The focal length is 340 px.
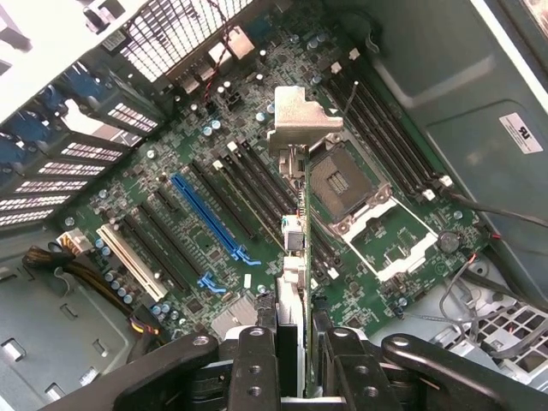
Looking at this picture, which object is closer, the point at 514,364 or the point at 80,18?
the point at 80,18

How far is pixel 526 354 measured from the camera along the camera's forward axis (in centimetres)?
28.7

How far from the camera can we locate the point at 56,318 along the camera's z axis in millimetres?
250

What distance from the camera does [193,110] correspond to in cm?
30.7

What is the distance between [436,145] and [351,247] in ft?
0.406

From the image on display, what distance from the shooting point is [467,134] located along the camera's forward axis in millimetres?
263

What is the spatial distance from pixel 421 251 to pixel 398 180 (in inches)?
3.00

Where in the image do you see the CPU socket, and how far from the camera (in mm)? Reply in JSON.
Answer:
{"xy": [339, 175], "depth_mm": 319}

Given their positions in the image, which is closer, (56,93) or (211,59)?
(56,93)

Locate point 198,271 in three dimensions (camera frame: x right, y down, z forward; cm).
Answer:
(-7.2, 5.8, 32.2)

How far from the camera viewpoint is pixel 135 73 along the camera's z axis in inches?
9.48

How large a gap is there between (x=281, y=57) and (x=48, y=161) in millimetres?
210

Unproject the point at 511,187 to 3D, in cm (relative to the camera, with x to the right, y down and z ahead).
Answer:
(18.6, -1.7, 26.0)

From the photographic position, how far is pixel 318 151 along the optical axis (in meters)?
0.316

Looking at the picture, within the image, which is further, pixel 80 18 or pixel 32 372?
pixel 32 372

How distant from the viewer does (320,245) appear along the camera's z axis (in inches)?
12.73

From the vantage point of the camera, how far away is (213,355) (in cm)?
9.8

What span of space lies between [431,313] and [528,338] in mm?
92
